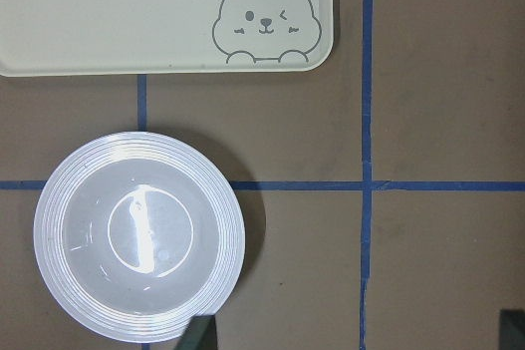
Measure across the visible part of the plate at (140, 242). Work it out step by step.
True size ≈ 22.1 cm
Opposite edges: (51, 292), (224, 179)
Size in the image = √((224 - 51)² + (292 - 179)²) = 207 px
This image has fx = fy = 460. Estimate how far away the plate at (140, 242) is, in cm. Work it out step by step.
Depth = focal length × true size / size in the image = 460 × 22.1 / 207 = 49.1 cm
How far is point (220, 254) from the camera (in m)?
0.488
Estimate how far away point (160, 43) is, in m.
0.497
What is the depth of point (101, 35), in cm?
49.8
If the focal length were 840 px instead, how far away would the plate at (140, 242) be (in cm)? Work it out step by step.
Depth = focal length × true size / size in the image = 840 × 22.1 / 207 = 89.7 cm
